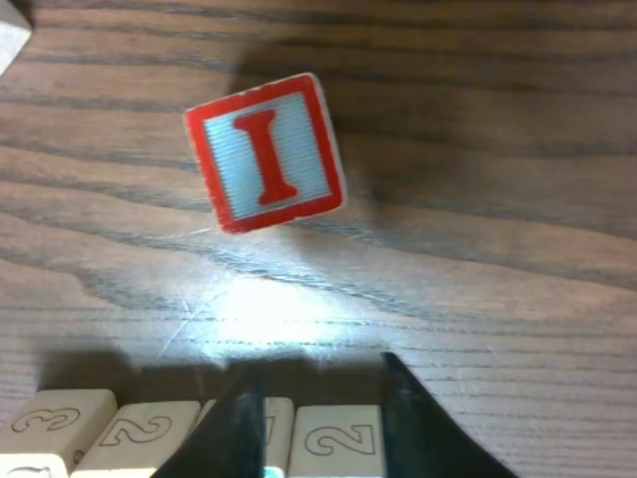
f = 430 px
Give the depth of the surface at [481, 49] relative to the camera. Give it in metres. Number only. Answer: 0.11
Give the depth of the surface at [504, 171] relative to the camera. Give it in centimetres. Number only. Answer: 12
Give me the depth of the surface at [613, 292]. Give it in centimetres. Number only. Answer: 13
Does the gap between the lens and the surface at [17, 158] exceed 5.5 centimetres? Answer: yes
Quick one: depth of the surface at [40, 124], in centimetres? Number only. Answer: 12
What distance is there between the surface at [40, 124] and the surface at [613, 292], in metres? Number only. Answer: 0.18
